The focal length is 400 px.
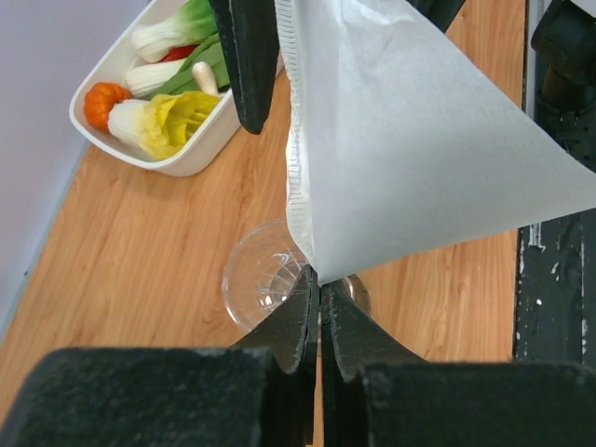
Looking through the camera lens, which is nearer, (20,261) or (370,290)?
(370,290)

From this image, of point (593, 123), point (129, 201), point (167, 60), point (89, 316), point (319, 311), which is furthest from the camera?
point (167, 60)

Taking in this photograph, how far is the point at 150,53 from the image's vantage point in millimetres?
696

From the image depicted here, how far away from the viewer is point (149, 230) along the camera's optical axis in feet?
2.051

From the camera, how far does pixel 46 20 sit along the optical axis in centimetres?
68.8

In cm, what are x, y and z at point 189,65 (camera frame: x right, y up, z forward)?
(-17.2, 25.2, 65.6)

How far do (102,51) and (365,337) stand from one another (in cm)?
88.1

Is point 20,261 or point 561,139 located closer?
point 561,139

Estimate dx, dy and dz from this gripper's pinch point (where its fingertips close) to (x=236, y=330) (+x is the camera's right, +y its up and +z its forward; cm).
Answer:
(-8.7, -11.8, 37.1)

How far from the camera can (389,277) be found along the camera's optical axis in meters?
0.482

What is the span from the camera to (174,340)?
0.542 m

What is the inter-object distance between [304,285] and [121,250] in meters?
0.575

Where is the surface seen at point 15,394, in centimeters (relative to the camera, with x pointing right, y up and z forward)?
(-39.9, -24.2, 58.9)

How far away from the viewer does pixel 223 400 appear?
0.031 meters

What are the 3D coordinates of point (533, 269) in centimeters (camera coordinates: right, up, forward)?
(26.4, -5.2, 43.2)

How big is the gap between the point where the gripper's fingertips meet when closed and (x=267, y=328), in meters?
0.062

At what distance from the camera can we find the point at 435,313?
450 mm

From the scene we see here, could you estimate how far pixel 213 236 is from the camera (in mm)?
584

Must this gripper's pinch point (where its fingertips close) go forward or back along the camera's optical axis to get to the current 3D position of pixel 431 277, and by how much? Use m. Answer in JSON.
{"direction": "forward", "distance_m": 0.317}

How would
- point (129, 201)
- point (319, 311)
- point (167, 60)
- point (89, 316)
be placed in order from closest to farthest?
point (319, 311)
point (89, 316)
point (129, 201)
point (167, 60)

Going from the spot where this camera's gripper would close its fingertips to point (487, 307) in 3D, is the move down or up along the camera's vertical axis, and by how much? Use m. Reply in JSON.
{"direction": "down", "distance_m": 0.075}

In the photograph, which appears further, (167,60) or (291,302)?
(167,60)

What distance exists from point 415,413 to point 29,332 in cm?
73.7

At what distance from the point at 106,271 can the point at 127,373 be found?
25.64 inches

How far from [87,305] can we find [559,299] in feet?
2.043

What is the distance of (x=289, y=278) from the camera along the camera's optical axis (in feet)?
1.314

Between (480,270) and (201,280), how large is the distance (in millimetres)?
361
